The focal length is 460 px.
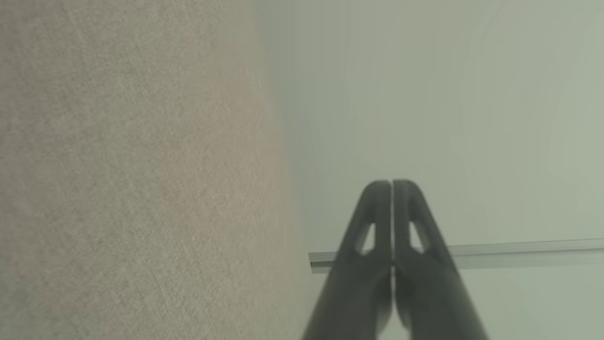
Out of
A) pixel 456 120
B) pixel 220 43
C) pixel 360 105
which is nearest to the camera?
pixel 220 43

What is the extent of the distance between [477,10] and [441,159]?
18.6cm

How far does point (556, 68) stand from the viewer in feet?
1.384

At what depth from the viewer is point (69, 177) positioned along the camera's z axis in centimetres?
20.3

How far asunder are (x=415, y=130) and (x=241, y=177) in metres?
0.266

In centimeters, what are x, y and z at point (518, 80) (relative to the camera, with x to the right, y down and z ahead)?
(22.1, -9.0, 44.1)

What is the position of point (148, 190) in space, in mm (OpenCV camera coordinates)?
(-75, 10, 250)

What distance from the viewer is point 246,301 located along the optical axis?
14.22 inches

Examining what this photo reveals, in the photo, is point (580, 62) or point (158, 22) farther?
point (580, 62)

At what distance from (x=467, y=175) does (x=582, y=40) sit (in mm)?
215

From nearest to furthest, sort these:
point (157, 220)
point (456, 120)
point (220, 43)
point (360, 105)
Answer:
point (157, 220), point (220, 43), point (456, 120), point (360, 105)

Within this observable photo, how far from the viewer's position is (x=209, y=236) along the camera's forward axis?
308mm

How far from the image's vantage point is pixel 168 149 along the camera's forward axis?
266 millimetres

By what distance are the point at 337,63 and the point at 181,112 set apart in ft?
1.061

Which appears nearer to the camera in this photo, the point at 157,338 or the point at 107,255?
the point at 107,255

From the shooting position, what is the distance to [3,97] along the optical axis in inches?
6.86

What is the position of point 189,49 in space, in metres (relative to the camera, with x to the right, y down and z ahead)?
(-0.066, -0.072, 0.289)

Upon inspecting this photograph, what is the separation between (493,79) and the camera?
45.3 centimetres

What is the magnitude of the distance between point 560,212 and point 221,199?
1.325 feet

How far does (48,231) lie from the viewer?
0.195 meters

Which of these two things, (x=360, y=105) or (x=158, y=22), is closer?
(x=158, y=22)

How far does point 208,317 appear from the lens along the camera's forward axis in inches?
12.01

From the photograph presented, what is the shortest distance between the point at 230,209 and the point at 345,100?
0.991 feet
